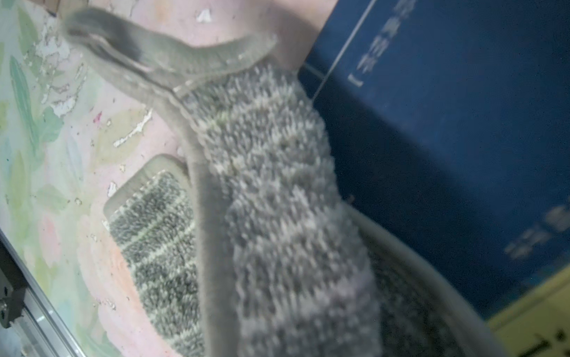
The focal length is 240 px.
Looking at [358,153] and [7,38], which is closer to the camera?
[358,153]

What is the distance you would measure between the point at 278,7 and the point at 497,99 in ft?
0.246

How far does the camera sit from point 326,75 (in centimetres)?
8.4

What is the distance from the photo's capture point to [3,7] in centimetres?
15.9

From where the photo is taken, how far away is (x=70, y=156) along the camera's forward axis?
5.87 inches

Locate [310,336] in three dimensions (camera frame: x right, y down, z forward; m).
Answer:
(0.005, 0.031, 0.049)

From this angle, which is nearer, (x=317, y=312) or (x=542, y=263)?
(x=317, y=312)

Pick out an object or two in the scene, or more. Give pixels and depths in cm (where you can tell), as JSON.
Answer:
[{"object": "book", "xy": [476, 119], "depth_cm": 7.0}, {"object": "grey cloth", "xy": [275, 193]}]

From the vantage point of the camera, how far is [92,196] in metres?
0.145

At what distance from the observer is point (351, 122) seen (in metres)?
0.083

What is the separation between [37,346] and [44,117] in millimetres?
207

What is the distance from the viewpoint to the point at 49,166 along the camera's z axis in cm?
16.0

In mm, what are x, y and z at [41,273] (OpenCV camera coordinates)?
(-210, 76, 182)

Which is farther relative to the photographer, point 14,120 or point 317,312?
point 14,120

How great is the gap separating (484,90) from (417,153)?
0.070 ft

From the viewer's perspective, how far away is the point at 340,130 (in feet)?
0.276

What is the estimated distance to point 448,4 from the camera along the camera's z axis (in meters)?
0.071

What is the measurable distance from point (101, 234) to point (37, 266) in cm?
10.7
